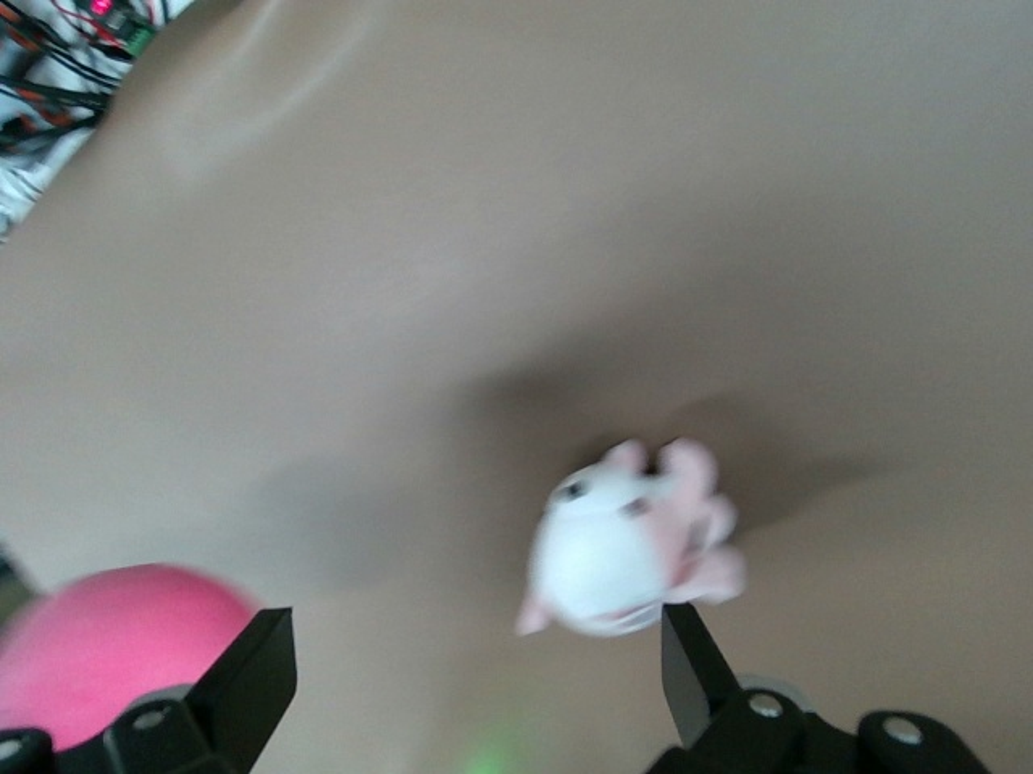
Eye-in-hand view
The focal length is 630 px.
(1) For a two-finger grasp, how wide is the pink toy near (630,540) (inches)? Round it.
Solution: about 4in
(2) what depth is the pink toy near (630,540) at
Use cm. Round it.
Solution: about 40cm
